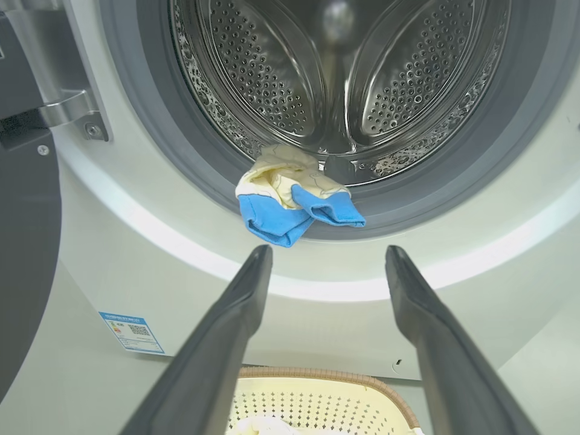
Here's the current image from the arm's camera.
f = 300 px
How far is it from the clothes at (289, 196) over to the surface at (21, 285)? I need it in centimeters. Straight line: 21 cm.
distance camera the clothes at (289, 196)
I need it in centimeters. Looks like 27 cm.
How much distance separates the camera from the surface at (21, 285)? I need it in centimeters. About 23 cm.
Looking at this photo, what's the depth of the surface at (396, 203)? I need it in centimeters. Roughly 27 cm.
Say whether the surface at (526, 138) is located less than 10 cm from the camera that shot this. no
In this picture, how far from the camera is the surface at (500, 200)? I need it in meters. The surface at (500, 200) sits about 0.24 m away.
